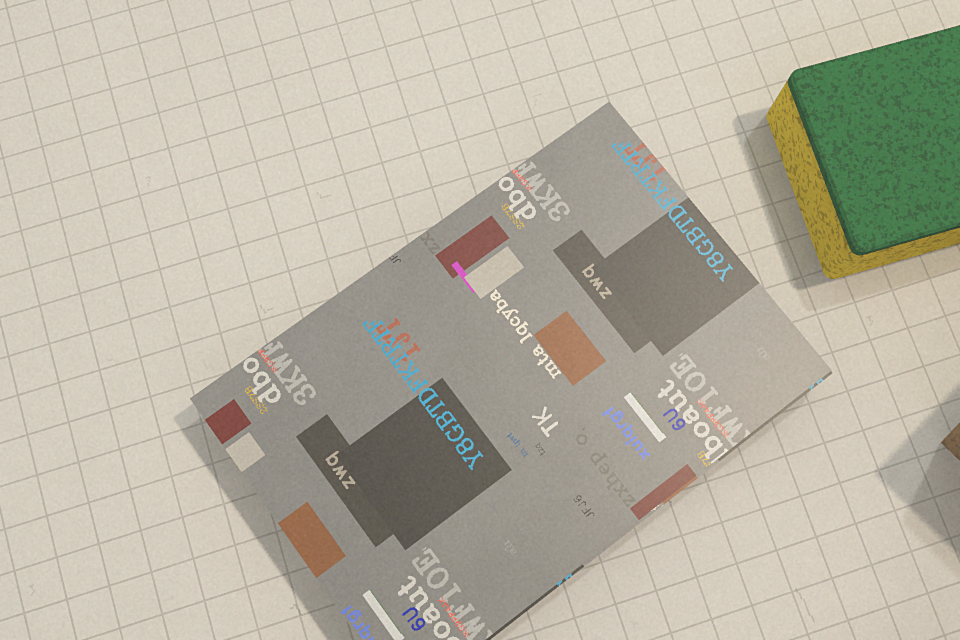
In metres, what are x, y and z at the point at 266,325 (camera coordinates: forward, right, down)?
(0.433, -0.077, 0.002)

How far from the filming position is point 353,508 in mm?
395

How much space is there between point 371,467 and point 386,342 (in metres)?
0.04

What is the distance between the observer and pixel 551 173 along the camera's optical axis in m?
0.42

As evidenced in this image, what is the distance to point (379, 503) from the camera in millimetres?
396

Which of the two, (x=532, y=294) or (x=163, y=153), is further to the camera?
(x=163, y=153)

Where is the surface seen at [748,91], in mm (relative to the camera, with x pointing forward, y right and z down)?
(456, 102, -87)

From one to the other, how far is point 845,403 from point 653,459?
80 mm

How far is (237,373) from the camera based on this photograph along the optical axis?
0.41m

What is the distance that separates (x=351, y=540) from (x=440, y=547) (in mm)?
29

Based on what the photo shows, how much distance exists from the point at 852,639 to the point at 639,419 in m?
0.11

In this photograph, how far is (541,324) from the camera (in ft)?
1.35

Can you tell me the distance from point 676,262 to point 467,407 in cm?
8.8

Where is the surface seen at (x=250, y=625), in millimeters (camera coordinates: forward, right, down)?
(409, -78, 104)

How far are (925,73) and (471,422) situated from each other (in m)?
0.20

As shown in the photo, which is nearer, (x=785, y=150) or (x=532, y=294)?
(x=532, y=294)

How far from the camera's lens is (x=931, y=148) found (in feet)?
1.35

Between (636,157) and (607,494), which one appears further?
(636,157)

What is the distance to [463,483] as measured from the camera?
397 millimetres

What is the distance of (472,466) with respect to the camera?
39.9 centimetres

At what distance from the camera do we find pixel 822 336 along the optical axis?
0.43 m
